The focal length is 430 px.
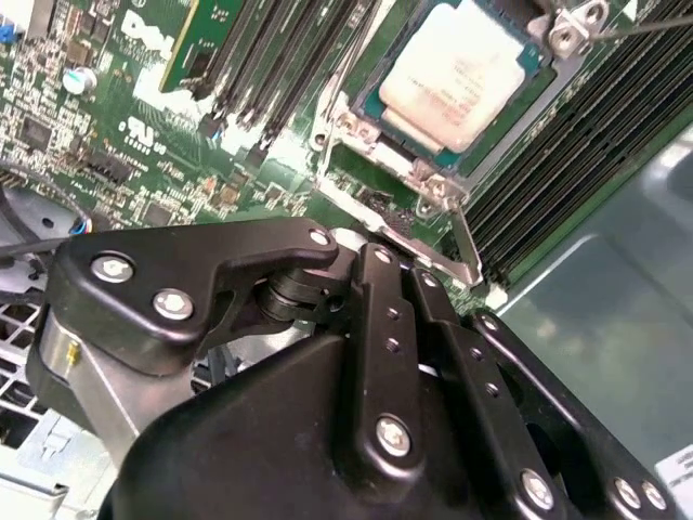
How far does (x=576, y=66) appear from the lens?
0.524 ft

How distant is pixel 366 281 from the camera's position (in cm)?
10.7

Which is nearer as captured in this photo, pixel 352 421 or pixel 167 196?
pixel 352 421

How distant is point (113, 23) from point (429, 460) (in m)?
0.18

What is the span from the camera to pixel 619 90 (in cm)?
16.3

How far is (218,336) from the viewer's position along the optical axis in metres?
0.10

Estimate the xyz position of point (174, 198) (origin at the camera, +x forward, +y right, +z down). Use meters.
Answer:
(0.196, -0.077, -0.027)

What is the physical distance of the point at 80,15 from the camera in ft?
0.51

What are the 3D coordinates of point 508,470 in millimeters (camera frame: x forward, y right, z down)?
(66, 26, 33)

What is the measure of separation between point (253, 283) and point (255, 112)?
0.304ft

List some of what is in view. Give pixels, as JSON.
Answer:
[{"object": "cpu cover", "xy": [460, 245]}]

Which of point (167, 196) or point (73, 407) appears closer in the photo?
point (73, 407)

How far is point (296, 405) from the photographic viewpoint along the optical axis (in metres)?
0.07

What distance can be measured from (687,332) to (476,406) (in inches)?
4.00

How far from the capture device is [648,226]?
16.7cm

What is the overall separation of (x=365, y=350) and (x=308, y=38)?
4.95 inches

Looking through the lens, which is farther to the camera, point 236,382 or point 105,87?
point 105,87

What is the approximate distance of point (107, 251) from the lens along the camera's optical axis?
0.07 metres
